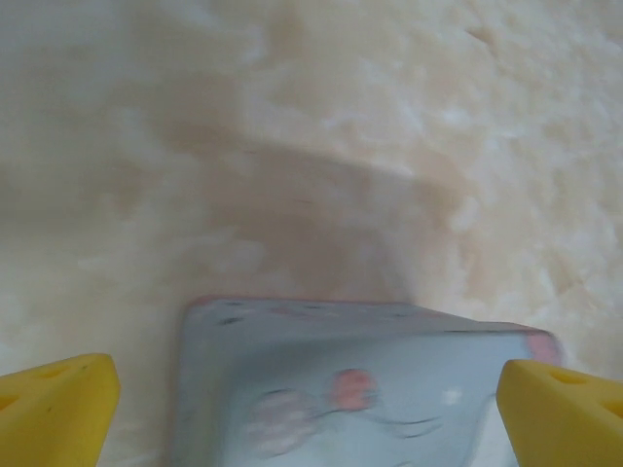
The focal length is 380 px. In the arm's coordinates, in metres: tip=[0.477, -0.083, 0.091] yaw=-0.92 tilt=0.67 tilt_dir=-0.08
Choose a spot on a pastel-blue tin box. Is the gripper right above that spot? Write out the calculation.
Pastel-blue tin box: at (370, 389)
Going straight down, the gripper lands at: (308, 376)
Gap right in the image: about 0.016 m
Gap up in the image: about -0.005 m
Image right, in the arm's axes = (cos(yaw), sin(yaw)) = (cos(-0.92), sin(-0.92)) = (0.606, -0.796)
Image up, in the arm's axes = (-sin(yaw), cos(yaw)) = (0.796, 0.606)
Move = gap right * image right + gap up * image up = 0.016 * (0.606, -0.796) + (-0.005) * (0.796, 0.606) = (0.006, -0.016) m
Goal = tip + move = (0.477, -0.083) + (0.006, -0.016) = (0.483, -0.099) m
Length of the move = sqrt(0.006^2 + (-0.016)^2) = 0.017 m
Lined up (within 0.02 m)? 0.017 < 0.02, so yes
